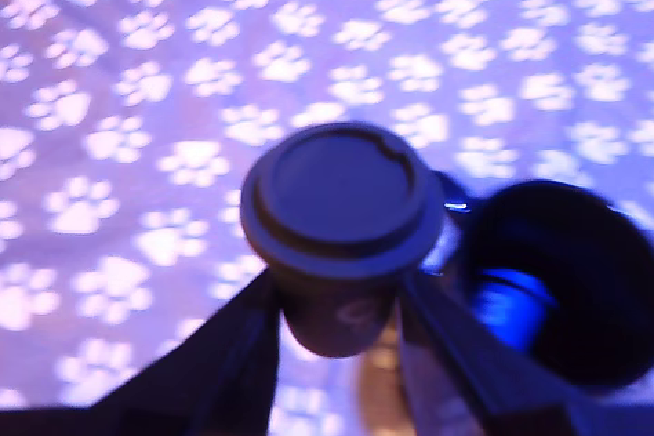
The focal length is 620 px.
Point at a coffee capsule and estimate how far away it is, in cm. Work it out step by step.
Pixel: (511, 311)
Endpoints: (479, 287), (543, 323)
Size in the image = √((543 - 479)² + (323 - 287)²) = 73 px
Actual size ≈ 3.2 cm
Depth = focal length × actual size / size in the image = 620 × 3.2 / 73 = 27.2 cm
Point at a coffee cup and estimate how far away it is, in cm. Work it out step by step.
Pixel: (341, 197)
Endpoints: (303, 129), (390, 308)
Size in the image = √((390 - 303)² + (308 - 129)²) = 199 px
Actual size ≈ 3.7 cm
Depth = focal length × actual size / size in the image = 620 × 3.7 / 199 = 11.5 cm
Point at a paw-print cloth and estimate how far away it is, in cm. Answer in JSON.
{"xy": [141, 87], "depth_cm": 36.6}
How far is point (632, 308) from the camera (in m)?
0.240
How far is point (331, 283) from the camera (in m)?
0.099
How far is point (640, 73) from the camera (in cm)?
41.9
